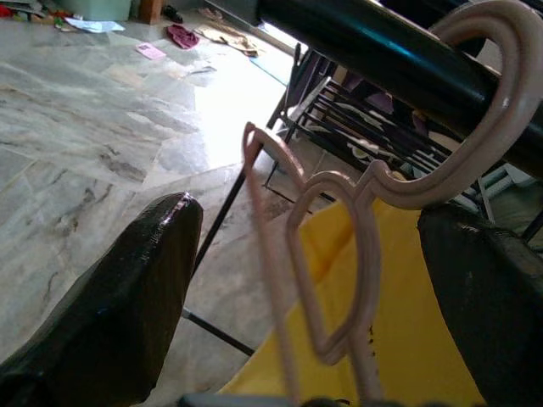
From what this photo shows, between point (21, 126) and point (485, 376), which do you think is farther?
point (21, 126)

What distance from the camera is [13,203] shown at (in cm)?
90.7

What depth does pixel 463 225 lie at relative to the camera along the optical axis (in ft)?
0.256

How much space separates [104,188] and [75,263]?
27.1cm

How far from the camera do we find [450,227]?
0.081 meters

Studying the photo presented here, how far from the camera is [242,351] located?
0.874 m

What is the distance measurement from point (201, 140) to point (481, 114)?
1406 millimetres

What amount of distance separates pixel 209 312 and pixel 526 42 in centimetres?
93.9

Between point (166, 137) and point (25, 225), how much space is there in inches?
23.74

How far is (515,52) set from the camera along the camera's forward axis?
0.076m

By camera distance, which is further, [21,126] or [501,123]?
[21,126]

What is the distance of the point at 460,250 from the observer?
78 millimetres

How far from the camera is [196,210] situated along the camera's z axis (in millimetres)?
99

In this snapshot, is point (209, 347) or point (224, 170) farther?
point (224, 170)

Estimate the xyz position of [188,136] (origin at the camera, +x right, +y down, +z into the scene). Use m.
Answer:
(-0.344, -0.252, 1.410)

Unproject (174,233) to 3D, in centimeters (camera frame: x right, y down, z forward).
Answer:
(-2.2, 0.8, 7.7)

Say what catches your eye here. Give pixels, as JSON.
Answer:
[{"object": "pale pink hanger", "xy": [339, 281]}]

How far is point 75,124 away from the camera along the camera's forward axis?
46.91 inches
